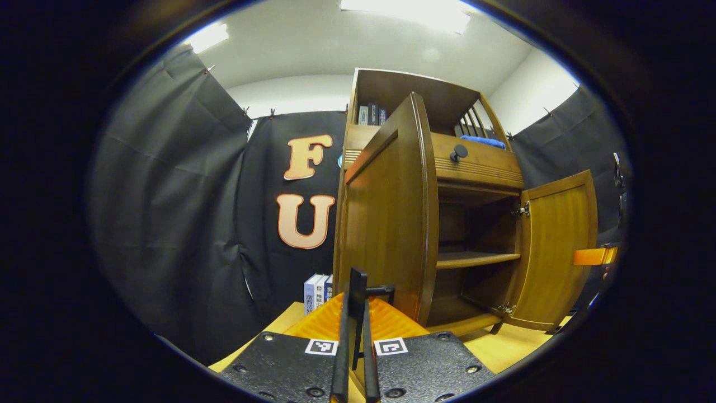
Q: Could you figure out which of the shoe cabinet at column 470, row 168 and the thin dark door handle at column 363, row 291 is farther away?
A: It would be the shoe cabinet.
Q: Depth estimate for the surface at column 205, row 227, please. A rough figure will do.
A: About 63 centimetres from the camera.
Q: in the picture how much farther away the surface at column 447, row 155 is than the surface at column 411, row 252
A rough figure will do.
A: About 28 centimetres further away.
